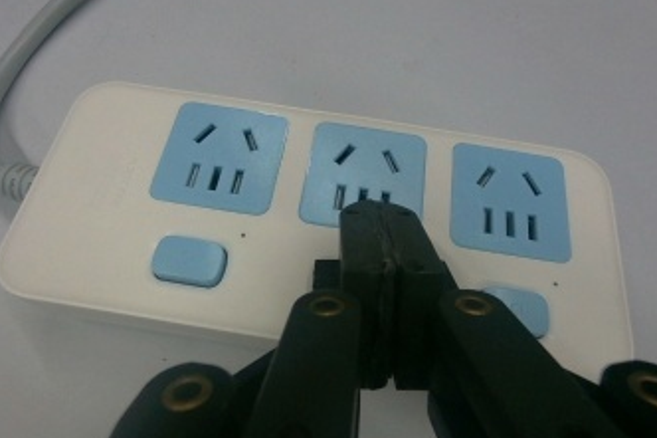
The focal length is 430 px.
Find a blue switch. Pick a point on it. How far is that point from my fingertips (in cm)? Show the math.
Where the fingertips would meet: at (369, 238), depth ≈ 11.2 cm
Blue switch: at (188, 258), depth ≈ 11.0 cm
Forward = object depth − fingertip depth = 11.0 − 11.2 = -0.2 cm
Right of the fingertips ≈ -4.6 cm
Down from the fingertips ≈ 0.5 cm
Straight-line distance = √(forward² + right² + down²) = √((-0.2)² + (-4.6)² + 0.5²) = 4.6 cm
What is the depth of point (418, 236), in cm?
8.6
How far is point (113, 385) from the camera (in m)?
0.125
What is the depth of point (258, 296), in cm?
10.9
